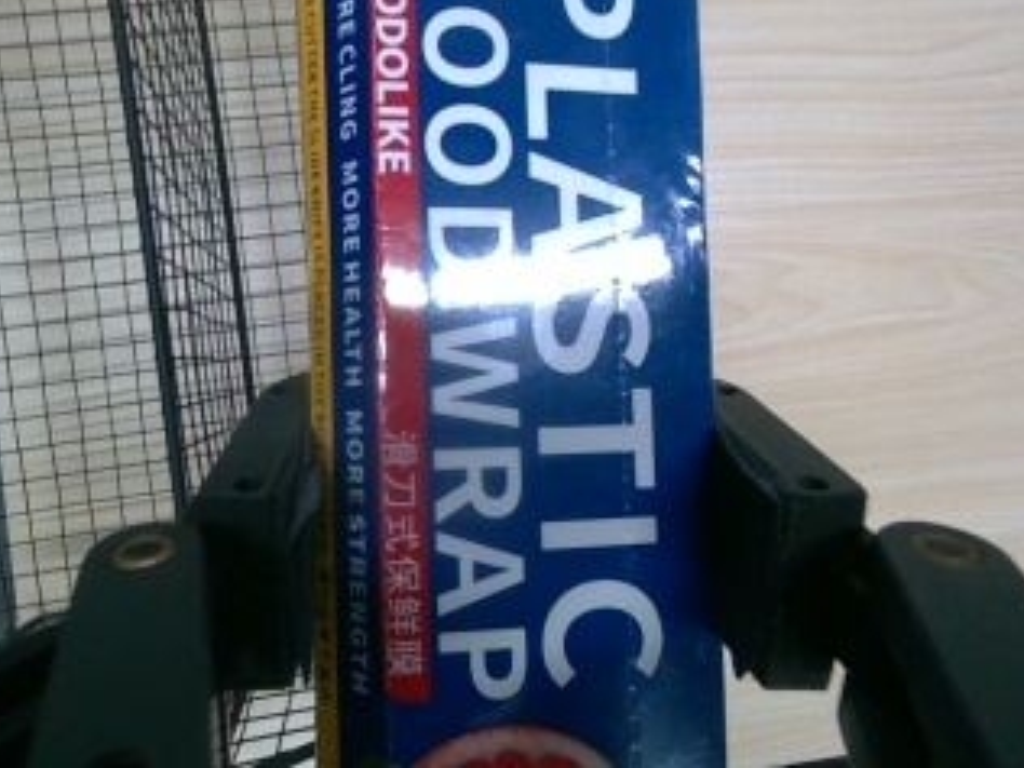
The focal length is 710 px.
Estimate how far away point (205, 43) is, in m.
0.325
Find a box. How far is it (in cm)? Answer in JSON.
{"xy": [510, 277], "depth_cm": 8.3}
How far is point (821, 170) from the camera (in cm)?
36.1
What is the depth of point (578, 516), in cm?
8.1
